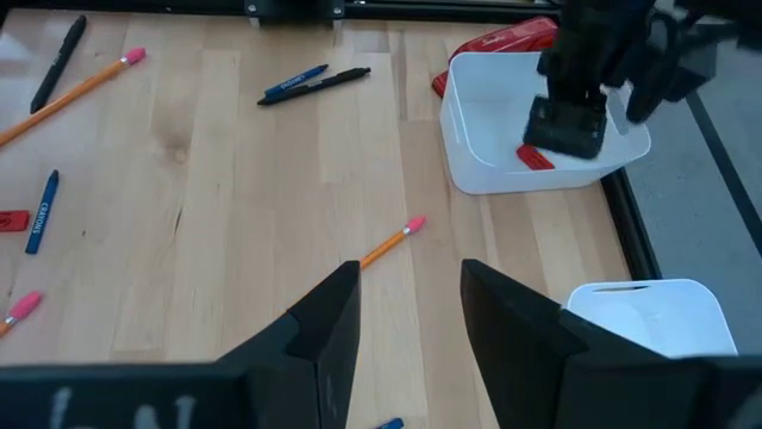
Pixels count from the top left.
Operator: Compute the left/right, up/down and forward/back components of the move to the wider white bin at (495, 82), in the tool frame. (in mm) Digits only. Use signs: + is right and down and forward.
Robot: (124, -40, 388)
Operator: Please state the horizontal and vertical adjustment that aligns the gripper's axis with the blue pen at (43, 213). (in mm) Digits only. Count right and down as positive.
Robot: (-348, 79)
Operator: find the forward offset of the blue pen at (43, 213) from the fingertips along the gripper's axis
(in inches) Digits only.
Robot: 10.2
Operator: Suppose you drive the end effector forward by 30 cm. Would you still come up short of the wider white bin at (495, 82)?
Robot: yes
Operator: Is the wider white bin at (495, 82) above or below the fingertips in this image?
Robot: above
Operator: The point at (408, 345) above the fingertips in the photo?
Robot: no
